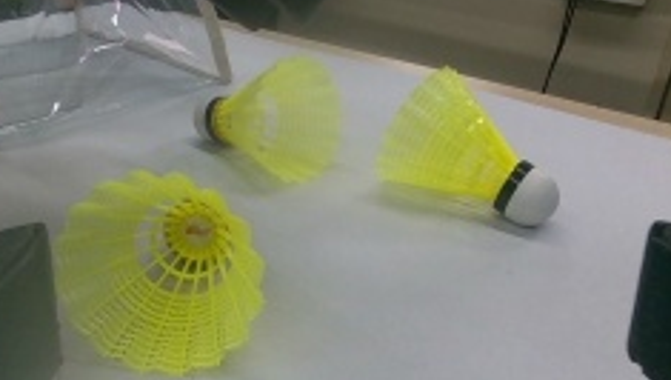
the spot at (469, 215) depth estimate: 30 centimetres
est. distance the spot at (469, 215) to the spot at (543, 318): 8 centimetres
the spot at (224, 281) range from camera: 21 centimetres
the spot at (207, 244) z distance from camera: 23 centimetres
